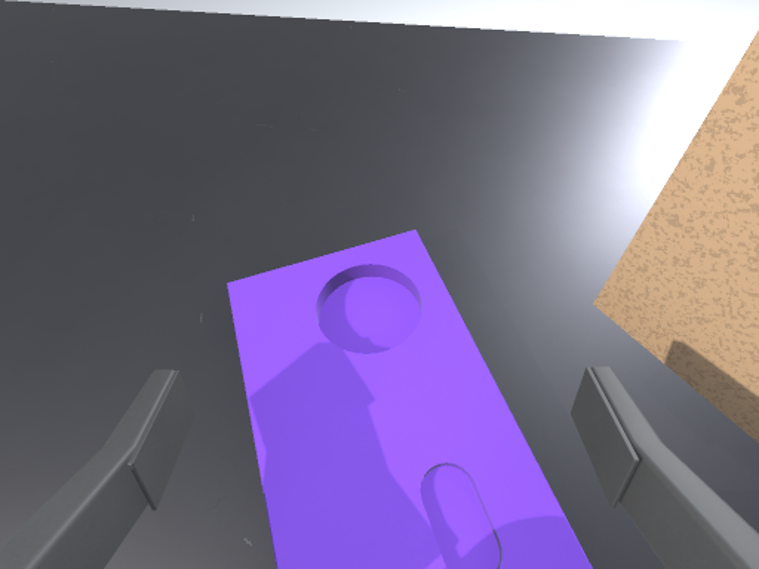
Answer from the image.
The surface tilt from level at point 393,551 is 0°.
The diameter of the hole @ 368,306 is 39 mm.
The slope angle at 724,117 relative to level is 90°.
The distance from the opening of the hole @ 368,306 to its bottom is 8 mm.
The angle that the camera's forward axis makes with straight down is 36°.
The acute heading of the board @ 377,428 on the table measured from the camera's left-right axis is 71°.
